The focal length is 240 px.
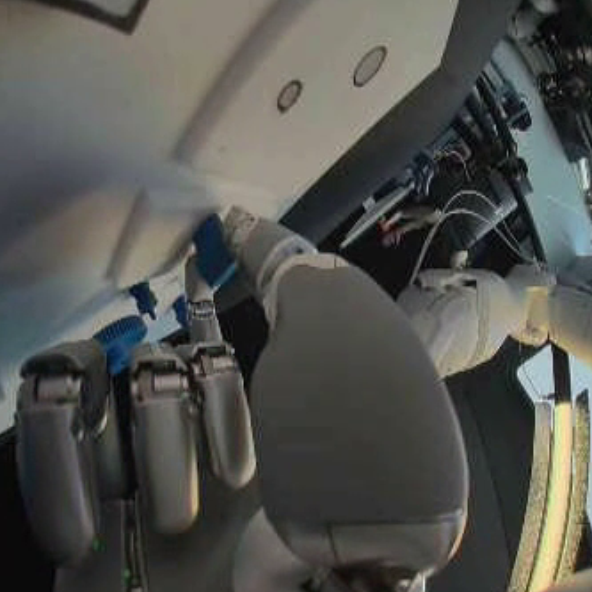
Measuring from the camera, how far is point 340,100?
0.389 ft

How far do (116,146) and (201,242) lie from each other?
0.241ft

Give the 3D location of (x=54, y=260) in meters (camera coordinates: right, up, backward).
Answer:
(-0.092, 0.014, -0.062)

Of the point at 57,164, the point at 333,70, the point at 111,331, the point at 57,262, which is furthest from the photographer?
the point at 111,331

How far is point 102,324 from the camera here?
0.131 meters

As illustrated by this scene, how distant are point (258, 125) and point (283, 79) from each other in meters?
0.021

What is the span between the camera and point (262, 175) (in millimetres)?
135

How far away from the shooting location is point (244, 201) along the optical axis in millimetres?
145

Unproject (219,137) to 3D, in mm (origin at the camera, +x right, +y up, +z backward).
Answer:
(-28, 50, -83)

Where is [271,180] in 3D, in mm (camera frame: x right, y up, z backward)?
(-15, 60, -149)

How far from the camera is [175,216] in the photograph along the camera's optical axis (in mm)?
100

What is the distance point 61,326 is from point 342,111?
0.636 ft

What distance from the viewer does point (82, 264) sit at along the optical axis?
0.078 metres

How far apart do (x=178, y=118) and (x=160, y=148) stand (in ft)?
0.040

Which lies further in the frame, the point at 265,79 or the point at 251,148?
the point at 251,148

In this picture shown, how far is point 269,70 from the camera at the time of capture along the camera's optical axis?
0.070m

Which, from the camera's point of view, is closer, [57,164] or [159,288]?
[57,164]

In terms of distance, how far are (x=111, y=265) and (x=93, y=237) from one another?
27 millimetres

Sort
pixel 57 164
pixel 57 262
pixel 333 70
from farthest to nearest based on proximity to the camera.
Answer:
pixel 333 70
pixel 57 262
pixel 57 164

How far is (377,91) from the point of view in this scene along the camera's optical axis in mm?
136

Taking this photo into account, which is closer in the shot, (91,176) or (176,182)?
(91,176)

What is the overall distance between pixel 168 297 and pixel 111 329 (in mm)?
59

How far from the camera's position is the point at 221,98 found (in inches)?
2.76
